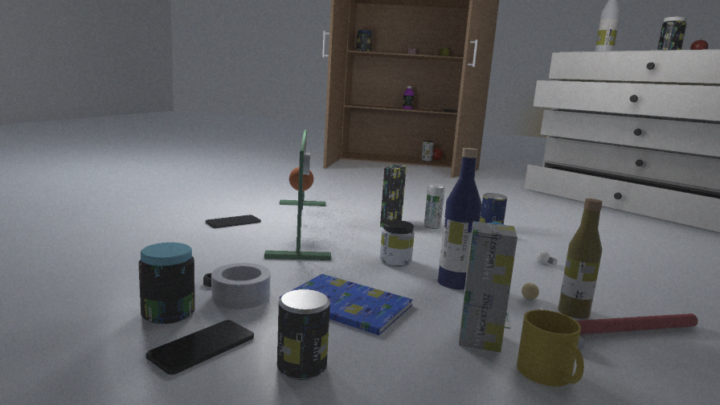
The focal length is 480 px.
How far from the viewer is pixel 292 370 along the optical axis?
68.5cm

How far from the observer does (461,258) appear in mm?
1031

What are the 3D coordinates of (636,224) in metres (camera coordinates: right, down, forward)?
(0.985, 0.079, 1.723)

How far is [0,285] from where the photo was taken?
0.925 m

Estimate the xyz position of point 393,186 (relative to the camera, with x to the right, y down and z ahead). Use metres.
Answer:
(0.099, -0.047, 1.441)

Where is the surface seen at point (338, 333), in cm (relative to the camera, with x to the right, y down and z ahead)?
(-3.7, 22.4, 83.0)

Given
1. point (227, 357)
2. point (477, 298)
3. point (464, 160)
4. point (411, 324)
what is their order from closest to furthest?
point (227, 357)
point (477, 298)
point (411, 324)
point (464, 160)

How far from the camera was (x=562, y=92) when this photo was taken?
2.009 meters

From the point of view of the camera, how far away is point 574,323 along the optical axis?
741 mm

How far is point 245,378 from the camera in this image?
68.8cm

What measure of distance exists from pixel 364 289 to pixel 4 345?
0.603 m

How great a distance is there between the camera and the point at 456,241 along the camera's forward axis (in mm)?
1026

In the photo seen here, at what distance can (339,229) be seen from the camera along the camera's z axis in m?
1.431

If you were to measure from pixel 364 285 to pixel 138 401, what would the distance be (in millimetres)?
489

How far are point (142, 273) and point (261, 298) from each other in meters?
0.216

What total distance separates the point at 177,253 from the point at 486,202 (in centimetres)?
98.4

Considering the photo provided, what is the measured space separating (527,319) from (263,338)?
0.427 metres

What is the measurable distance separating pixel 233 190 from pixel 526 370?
137.1 centimetres

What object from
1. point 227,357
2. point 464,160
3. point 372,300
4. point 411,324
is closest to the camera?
point 227,357

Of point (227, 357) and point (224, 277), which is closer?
point (227, 357)

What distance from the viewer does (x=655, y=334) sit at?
900 millimetres

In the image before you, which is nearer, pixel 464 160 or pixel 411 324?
pixel 411 324
